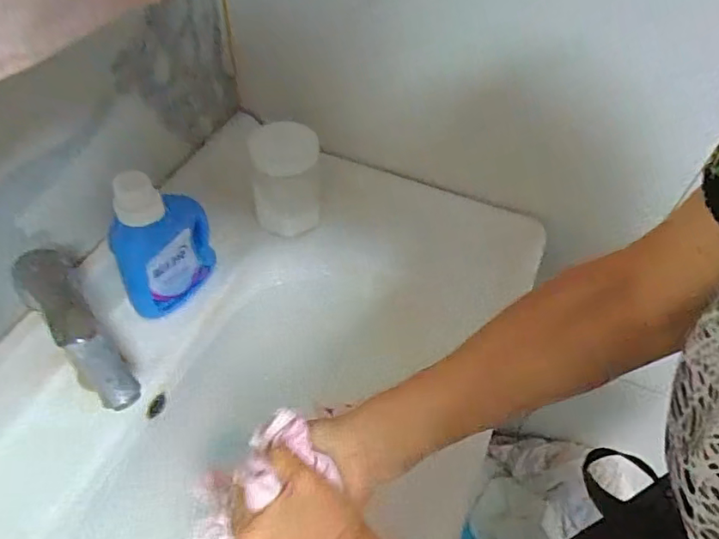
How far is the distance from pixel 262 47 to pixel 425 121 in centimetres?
24.8

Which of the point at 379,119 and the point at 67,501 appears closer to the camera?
the point at 67,501

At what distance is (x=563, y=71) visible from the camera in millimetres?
611

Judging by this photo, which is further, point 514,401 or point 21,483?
point 21,483

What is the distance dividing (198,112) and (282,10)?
179 millimetres

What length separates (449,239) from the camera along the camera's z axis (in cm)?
72.3

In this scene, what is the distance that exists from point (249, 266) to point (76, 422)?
0.27 m

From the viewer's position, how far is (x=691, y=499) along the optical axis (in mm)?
279

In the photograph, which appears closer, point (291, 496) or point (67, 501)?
point (291, 496)

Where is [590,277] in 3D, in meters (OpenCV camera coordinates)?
(0.160, 0.006, 0.365)

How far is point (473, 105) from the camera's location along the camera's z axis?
2.191ft

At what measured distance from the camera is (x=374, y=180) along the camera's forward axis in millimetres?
770

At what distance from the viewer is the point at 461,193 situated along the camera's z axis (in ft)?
2.41

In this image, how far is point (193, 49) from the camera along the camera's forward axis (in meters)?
0.65

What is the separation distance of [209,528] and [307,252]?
1.152 ft

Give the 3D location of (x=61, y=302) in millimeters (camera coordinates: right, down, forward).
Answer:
(-230, 26, 410)

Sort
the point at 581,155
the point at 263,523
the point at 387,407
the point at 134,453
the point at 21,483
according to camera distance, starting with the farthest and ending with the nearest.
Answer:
the point at 581,155 → the point at 134,453 → the point at 21,483 → the point at 387,407 → the point at 263,523

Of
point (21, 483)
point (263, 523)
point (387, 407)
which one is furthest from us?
point (21, 483)

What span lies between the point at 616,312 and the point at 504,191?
1.307 feet

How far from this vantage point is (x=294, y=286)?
709mm

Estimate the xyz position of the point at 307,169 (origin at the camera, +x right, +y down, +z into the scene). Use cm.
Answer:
(-6.6, -12.6, 66.6)

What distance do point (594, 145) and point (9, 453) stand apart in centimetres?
72.7

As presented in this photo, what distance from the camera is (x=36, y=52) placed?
292 mm
